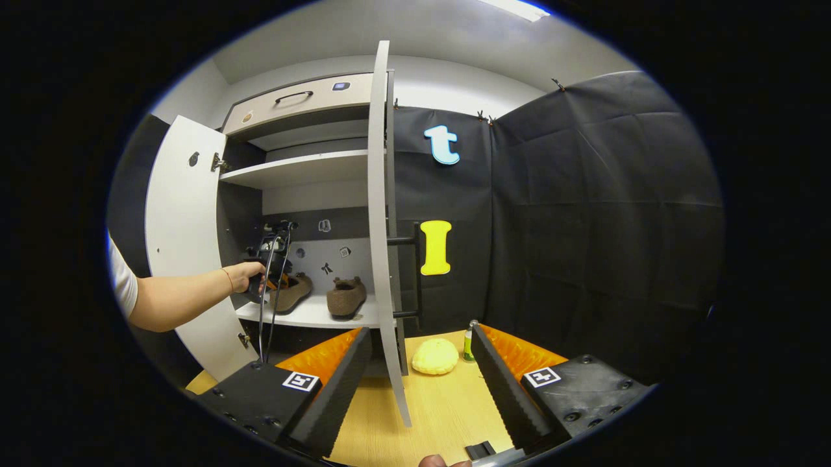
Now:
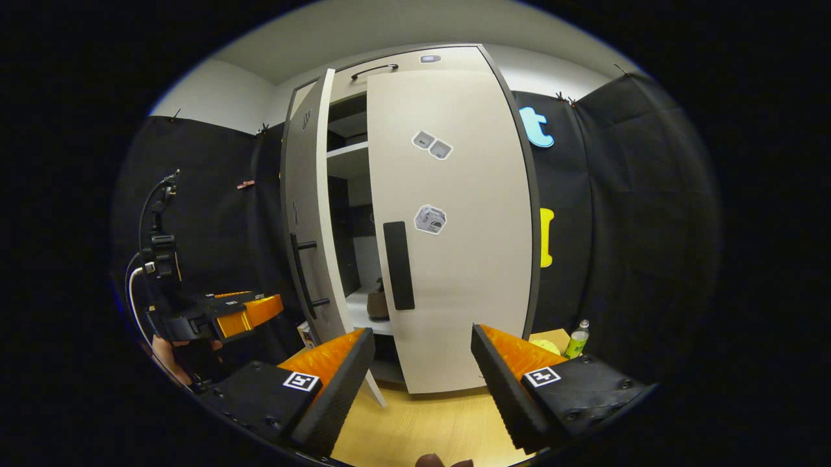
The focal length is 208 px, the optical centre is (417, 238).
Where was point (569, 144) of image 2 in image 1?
[475, 161]
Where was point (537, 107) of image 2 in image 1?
[452, 126]
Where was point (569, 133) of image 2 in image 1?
[478, 151]
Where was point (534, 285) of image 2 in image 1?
[394, 284]
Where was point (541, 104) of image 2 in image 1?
[457, 122]
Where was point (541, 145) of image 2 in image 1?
[445, 162]
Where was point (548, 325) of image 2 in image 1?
[452, 326]
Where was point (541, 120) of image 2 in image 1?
[452, 139]
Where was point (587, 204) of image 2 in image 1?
[488, 216]
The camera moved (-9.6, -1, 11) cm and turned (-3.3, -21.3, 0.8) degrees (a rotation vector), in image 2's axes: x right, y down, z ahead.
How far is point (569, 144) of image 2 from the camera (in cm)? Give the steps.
In image 1: (475, 161)
Lens distortion: too large to triangulate
Depth ≈ 81.9 cm
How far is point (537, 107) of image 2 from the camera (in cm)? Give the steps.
In image 1: (452, 126)
Lens distortion: too large to triangulate
Depth ≈ 82.8 cm
